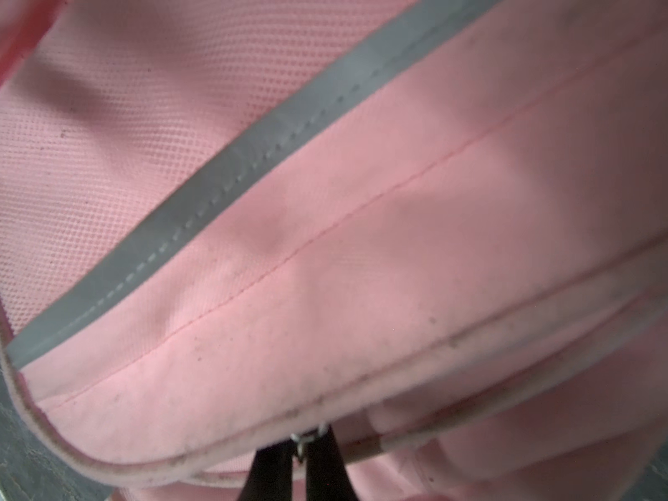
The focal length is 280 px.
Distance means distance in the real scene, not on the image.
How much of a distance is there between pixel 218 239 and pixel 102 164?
41 millimetres

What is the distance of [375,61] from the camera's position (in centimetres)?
5.7

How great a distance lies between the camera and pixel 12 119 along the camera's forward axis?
0.073 metres

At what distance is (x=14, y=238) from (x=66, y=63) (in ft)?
0.178

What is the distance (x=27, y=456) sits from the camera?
0.707 feet

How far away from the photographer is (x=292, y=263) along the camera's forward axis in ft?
0.221

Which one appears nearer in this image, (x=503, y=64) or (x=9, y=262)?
(x=503, y=64)

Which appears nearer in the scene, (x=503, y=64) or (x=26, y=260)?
(x=503, y=64)

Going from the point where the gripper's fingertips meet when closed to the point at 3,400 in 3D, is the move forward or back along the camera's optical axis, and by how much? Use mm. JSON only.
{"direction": "forward", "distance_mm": 128}

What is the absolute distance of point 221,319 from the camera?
69 mm

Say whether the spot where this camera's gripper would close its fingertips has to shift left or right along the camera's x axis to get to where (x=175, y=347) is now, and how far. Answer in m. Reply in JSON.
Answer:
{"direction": "left", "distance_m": 0.029}

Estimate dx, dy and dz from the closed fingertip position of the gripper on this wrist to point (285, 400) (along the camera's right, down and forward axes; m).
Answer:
(0.002, -0.019, -0.030)

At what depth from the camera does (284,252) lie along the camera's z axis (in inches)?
2.64

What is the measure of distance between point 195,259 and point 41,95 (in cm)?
6.6

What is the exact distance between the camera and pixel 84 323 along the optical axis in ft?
0.238

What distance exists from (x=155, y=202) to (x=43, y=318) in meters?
0.053

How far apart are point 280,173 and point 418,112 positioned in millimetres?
30

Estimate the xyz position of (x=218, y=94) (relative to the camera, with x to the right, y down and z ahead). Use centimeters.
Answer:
(-2.7, -3.4, 6.3)

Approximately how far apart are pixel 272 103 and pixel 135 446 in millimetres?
92

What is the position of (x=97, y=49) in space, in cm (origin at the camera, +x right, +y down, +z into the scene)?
(-6.2, -5.0, 6.7)

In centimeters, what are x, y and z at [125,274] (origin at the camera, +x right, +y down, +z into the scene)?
(-5.5, 0.6, 6.8)

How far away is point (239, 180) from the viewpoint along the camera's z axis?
63 millimetres

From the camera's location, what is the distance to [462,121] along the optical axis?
0.194 feet

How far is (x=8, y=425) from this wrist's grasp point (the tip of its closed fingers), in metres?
0.326
